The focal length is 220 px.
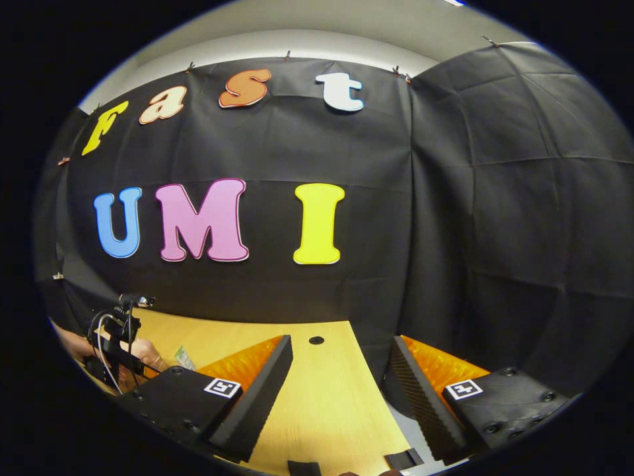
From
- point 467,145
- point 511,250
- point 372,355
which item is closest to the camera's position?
point 511,250

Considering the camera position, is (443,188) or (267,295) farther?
(267,295)

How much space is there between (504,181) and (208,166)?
0.954m

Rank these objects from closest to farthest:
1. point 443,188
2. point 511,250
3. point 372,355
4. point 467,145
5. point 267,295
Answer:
1. point 511,250
2. point 467,145
3. point 443,188
4. point 267,295
5. point 372,355

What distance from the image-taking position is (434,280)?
2.286 ft

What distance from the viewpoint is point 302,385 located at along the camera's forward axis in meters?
0.434

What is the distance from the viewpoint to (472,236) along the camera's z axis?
1.723 ft

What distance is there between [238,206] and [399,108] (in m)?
0.812

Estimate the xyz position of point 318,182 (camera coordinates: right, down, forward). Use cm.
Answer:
(0.3, -22.1, 71.3)

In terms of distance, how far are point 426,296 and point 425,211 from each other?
381mm

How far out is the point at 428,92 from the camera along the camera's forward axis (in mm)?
629

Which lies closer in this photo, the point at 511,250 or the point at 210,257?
the point at 511,250

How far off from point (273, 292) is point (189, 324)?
442 mm

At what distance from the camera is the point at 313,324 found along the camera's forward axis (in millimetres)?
781

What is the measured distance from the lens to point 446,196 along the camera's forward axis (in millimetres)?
629

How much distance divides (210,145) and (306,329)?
0.867 meters

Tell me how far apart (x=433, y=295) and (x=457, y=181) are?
1.611ft

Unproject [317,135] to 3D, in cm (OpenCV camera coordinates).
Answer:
(-0.6, -42.2, 68.9)

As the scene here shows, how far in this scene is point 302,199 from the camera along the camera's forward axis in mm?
713

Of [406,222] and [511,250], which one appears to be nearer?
[511,250]

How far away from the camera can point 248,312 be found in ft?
2.481

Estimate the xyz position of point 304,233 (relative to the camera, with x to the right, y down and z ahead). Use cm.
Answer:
(-4.5, -1.7, 72.9)

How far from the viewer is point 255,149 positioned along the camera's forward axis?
26.21 inches
